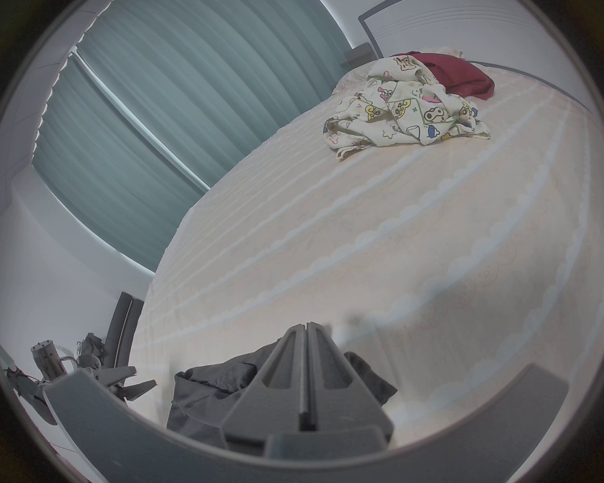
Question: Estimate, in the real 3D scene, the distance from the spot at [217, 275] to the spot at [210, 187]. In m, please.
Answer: Around 1.401 m

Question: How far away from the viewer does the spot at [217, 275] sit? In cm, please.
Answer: Around 30.2 cm

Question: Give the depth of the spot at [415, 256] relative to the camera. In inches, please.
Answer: Around 5.0 in

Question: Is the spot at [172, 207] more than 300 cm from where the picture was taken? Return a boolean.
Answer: False

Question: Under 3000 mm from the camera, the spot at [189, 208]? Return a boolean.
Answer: True

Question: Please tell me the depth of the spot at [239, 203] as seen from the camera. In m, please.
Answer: Around 0.470 m

